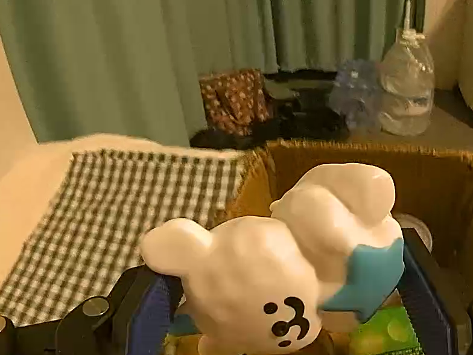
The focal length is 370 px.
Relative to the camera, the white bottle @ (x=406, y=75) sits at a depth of 147.1 cm.
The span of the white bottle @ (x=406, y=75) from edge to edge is 23.3 cm.
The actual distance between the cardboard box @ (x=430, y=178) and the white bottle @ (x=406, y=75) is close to 124.9 cm.
